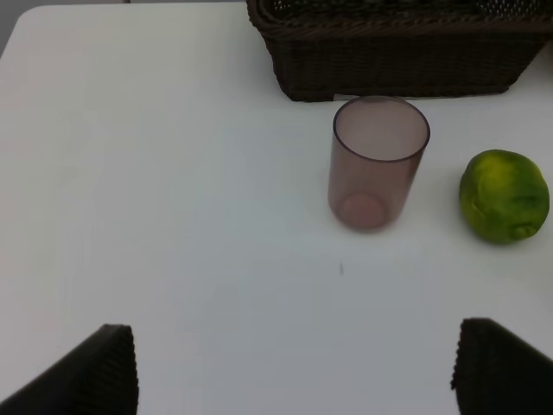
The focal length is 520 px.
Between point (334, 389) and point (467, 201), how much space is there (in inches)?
7.16

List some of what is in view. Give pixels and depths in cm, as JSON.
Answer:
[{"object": "mauve cup", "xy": [378, 165], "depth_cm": 35.8}]

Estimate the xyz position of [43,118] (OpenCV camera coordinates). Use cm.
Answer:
(-23.0, -8.9, 51.4)

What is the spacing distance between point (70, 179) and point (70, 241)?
6.8 cm

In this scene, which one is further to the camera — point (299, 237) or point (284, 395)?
point (299, 237)

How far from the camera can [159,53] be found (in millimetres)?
580

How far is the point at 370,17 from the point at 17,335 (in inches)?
18.10

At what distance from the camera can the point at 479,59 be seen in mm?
486

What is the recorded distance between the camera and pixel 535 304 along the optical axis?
1.318 feet

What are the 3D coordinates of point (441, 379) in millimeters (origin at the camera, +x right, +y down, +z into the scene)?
(111, 117, 366)

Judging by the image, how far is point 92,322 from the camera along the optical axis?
38.8cm

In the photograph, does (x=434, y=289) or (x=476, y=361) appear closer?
(x=476, y=361)

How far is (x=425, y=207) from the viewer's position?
45.7 centimetres

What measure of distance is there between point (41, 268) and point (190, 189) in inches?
5.31

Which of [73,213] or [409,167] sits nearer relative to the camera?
[409,167]

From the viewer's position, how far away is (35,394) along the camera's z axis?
0.090m

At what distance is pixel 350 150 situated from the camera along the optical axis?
0.362 meters

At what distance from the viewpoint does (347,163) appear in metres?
0.374
